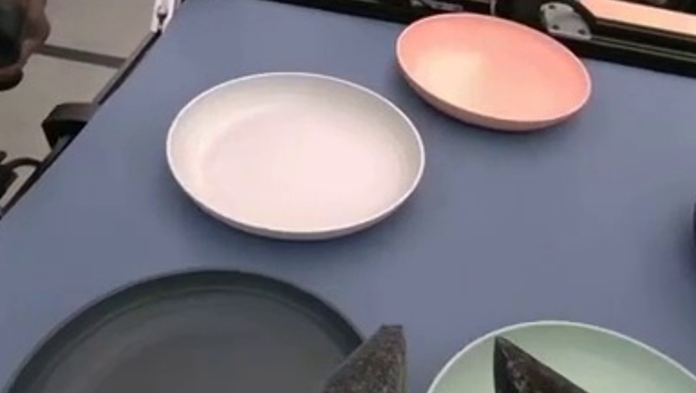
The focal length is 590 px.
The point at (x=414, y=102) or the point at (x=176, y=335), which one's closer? Pretty sure it's the point at (x=176, y=335).
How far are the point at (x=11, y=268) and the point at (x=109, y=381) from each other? Roughly 10.8 cm.
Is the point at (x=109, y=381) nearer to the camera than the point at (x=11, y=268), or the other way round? That's the point at (x=109, y=381).
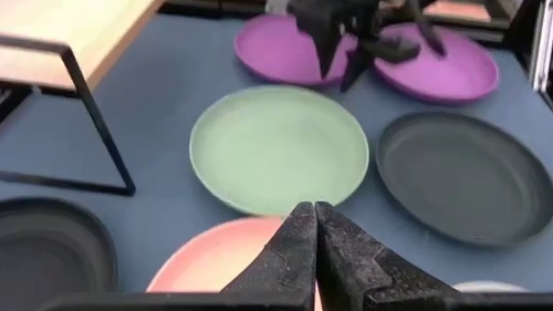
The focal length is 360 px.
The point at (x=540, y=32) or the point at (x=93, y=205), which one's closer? Pretty sure it's the point at (x=93, y=205).
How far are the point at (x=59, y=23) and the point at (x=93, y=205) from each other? Roughly 17.5 cm.
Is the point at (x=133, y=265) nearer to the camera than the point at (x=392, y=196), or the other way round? That's the point at (x=133, y=265).
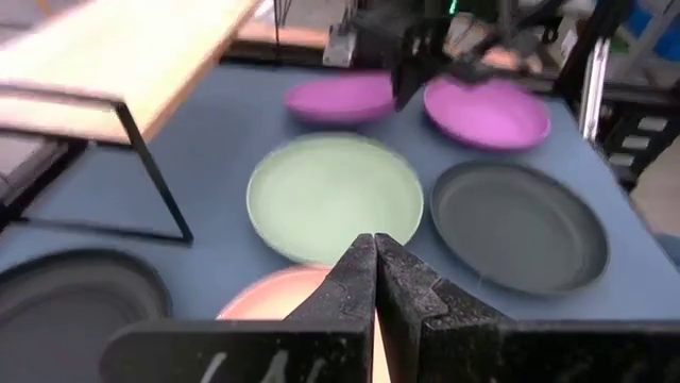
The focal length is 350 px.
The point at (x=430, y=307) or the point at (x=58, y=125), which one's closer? Pretty sure it's the point at (x=430, y=307).
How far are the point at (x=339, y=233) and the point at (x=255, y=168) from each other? Roughly 15.2 cm.
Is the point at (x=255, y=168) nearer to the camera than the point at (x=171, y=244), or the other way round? That's the point at (x=171, y=244).
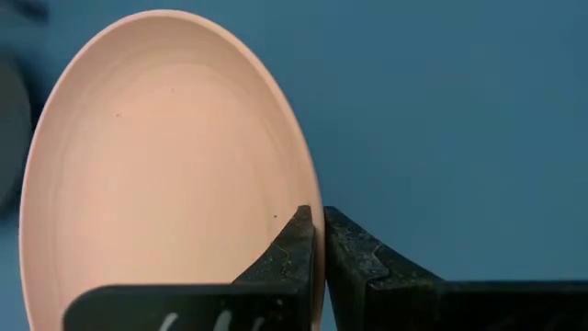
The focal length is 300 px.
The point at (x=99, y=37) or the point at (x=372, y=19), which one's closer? Pretty sure it's the point at (x=99, y=37).
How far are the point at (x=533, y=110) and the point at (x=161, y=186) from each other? Roughly 26.0 cm.
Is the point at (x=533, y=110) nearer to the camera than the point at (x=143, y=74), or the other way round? That's the point at (x=143, y=74).
